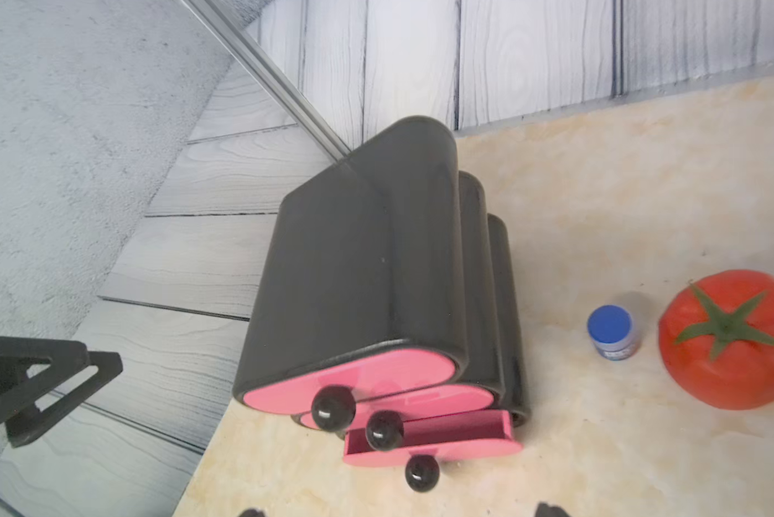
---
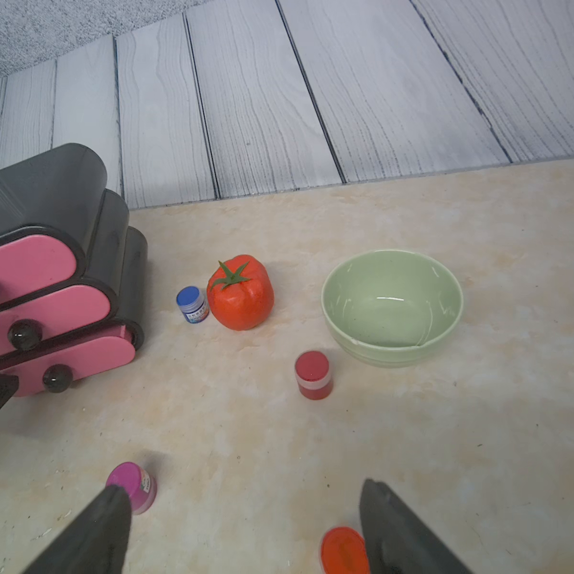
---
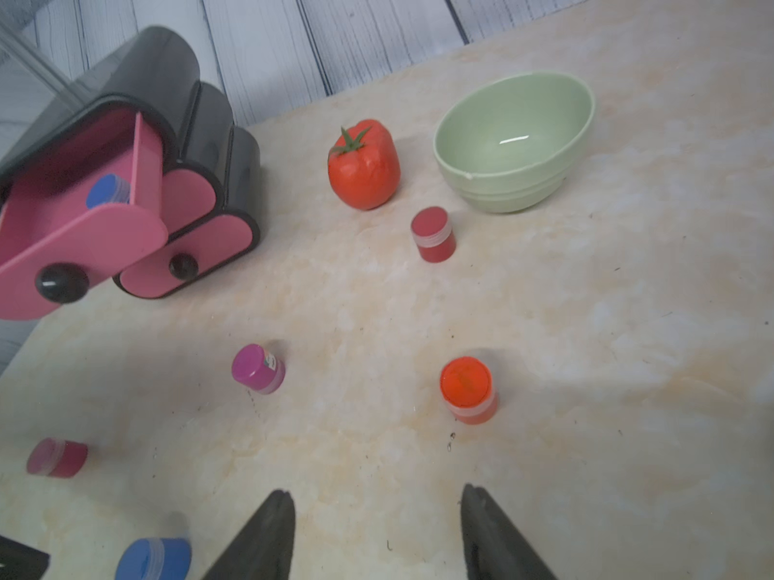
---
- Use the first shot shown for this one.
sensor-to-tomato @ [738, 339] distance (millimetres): 212
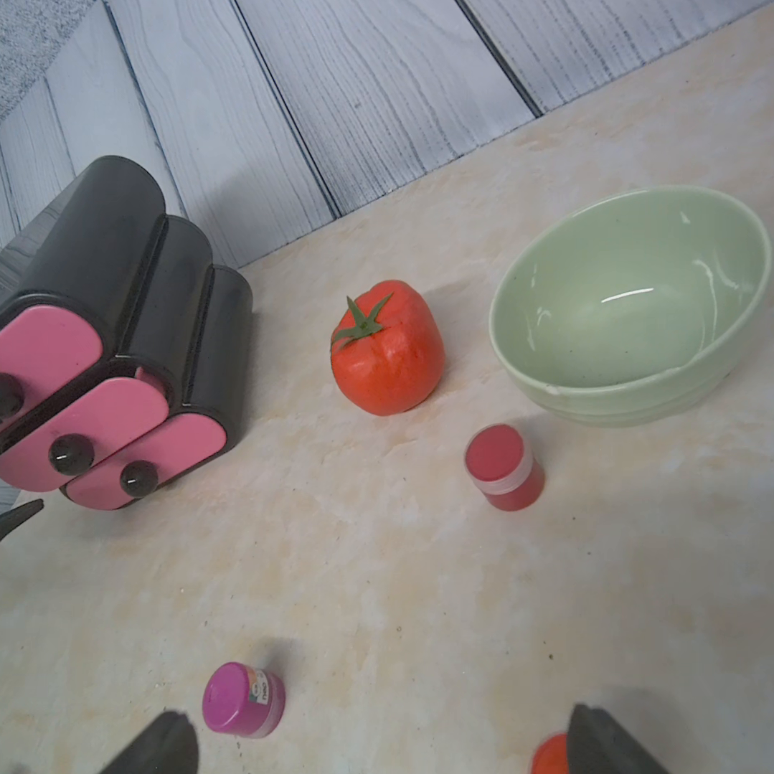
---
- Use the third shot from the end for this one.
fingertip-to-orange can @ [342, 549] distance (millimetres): 156
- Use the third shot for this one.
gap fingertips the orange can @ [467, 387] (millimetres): 107
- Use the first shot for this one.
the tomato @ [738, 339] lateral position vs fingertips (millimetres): right: 190
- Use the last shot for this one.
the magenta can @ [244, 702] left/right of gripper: left
